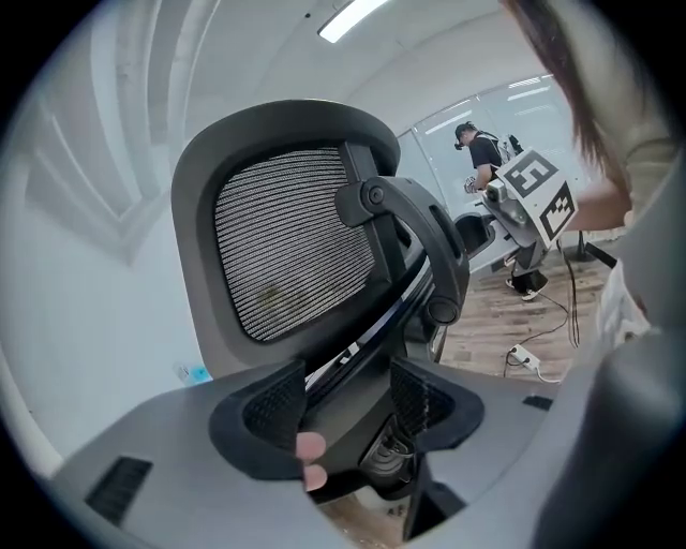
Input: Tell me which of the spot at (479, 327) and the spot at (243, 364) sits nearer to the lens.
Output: The spot at (243, 364) is nearer the lens.
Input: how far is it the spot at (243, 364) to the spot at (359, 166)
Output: I get 17.6 centimetres.
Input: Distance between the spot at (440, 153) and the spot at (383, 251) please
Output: About 267.1 centimetres, straight-line.
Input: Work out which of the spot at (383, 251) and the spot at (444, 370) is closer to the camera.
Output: The spot at (444, 370), it seems.
